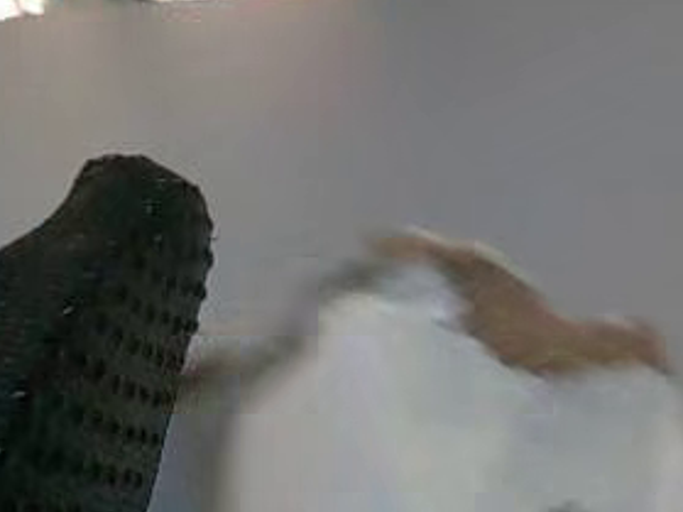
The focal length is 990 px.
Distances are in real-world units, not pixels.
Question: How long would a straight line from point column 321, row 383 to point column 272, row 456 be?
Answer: About 1.1 centimetres apart.

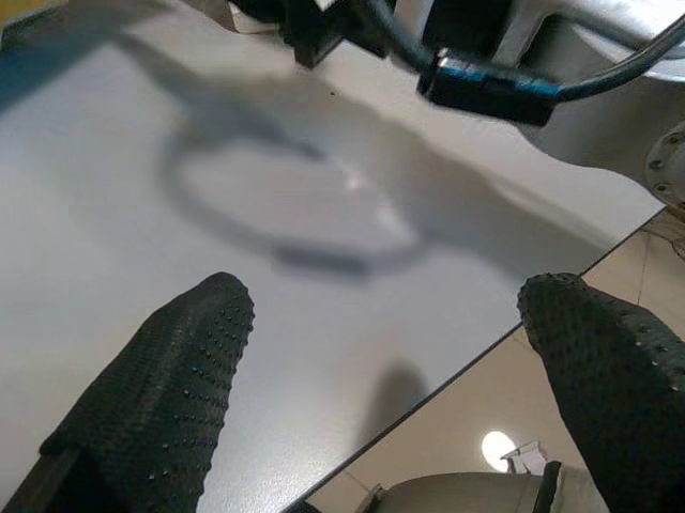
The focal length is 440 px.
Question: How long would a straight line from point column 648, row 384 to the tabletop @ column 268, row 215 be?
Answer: About 13.8 centimetres apart.

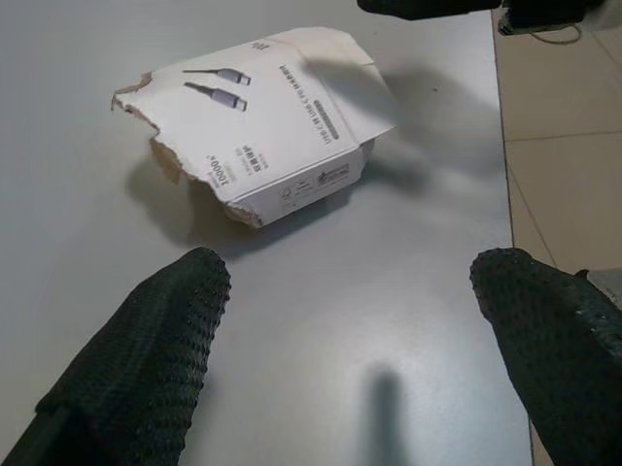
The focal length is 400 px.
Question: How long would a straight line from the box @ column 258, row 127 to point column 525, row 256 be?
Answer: About 12.4 centimetres apart.

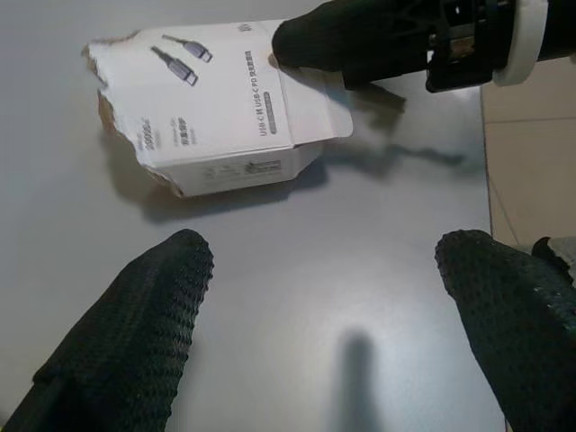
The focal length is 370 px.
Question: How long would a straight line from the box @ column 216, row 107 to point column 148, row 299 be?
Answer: About 11.4 centimetres apart.

